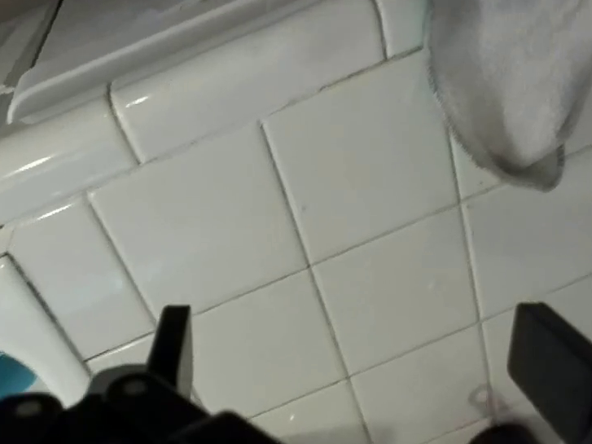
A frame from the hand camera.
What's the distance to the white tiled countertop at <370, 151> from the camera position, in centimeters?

38.4 centimeters

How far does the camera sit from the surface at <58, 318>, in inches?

14.9 inches

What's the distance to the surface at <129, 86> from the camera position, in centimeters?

33.8 centimeters

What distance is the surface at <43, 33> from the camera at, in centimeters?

70.4 centimeters

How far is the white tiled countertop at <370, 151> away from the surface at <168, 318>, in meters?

0.262 meters

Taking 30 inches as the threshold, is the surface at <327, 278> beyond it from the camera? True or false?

false

